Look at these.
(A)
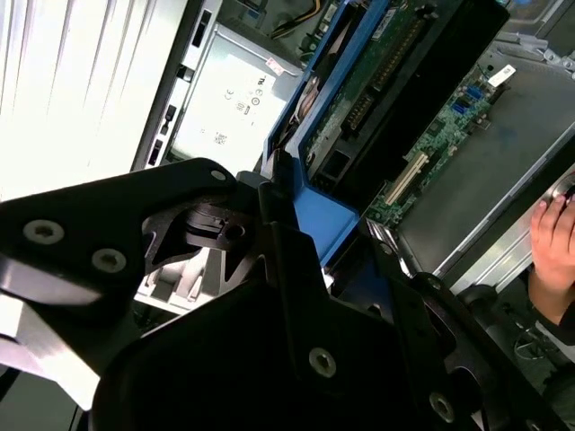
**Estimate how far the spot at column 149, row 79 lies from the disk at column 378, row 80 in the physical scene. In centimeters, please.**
Approx. 21.9 cm.

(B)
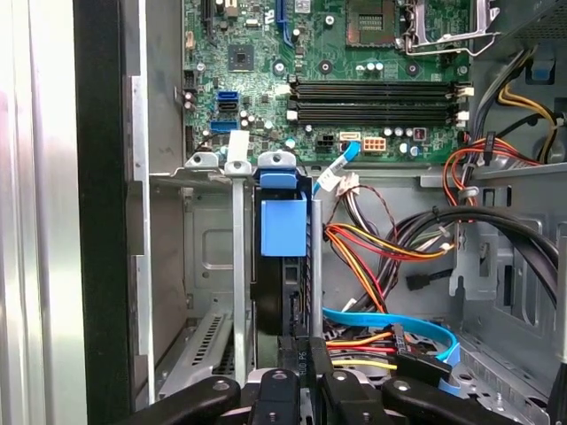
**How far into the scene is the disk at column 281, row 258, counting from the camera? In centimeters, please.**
Approx. 16.7 cm.

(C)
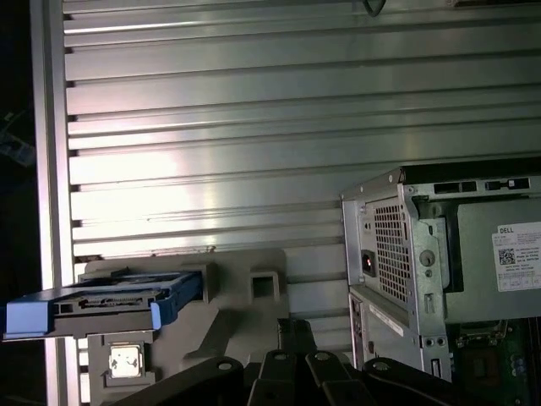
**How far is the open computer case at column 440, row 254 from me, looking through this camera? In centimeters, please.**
Approx. 20.1 cm.

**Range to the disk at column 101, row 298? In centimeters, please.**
Approx. 21.9 cm.

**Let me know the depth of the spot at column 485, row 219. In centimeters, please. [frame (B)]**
Approx. 24.2 cm.

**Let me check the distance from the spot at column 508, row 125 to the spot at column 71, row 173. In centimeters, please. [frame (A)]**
Approx. 57.9 cm.

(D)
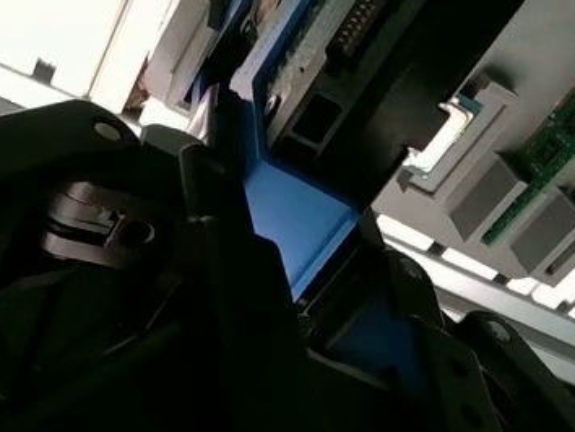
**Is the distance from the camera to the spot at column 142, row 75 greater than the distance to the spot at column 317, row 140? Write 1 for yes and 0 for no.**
1

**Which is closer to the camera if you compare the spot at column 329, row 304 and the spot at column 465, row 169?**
The spot at column 329, row 304.

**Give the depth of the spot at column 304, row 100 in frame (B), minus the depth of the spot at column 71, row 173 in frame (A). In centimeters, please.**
-21.1 cm.

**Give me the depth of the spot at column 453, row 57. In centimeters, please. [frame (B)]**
Approx. 29.5 cm.

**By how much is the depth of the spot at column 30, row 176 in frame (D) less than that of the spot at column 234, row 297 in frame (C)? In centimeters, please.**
27.5 cm.

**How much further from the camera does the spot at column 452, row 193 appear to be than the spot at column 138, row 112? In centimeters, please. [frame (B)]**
Approx. 15.3 cm.

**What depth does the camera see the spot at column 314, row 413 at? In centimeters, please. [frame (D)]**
Approx. 7.4 cm.

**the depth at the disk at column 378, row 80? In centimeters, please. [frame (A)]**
Approx. 12.2 cm.

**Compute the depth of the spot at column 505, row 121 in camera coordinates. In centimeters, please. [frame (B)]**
Approx. 31.4 cm.

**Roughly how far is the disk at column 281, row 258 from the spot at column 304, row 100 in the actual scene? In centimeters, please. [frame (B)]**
Approx. 17.3 cm.

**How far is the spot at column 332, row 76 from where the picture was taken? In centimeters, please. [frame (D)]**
Approx. 11.7 cm.

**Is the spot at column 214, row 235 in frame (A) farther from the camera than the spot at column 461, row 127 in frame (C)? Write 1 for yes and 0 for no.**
0

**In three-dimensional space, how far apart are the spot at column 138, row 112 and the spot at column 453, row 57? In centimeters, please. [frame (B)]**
Approx. 26.9 cm.

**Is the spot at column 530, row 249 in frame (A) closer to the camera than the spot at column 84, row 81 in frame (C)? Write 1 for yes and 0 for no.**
0

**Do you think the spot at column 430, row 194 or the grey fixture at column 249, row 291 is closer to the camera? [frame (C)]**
The spot at column 430, row 194.

